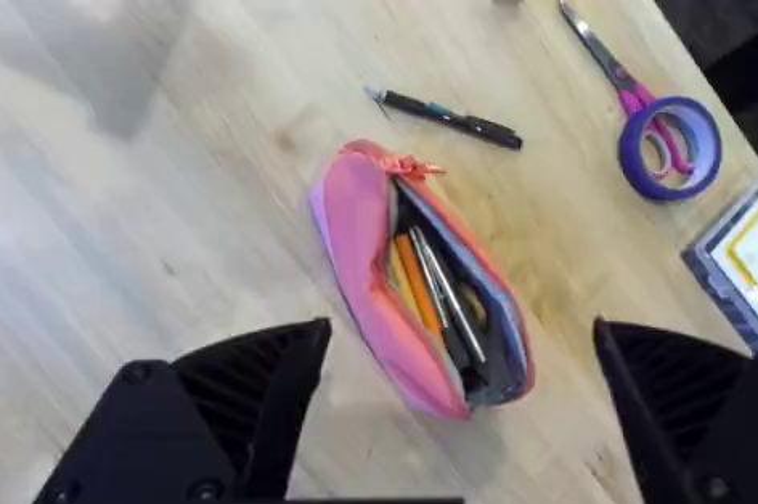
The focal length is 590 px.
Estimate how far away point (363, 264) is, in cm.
40.1
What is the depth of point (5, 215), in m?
0.400
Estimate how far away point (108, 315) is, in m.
0.413
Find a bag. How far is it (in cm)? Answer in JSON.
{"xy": [373, 276], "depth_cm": 39.5}
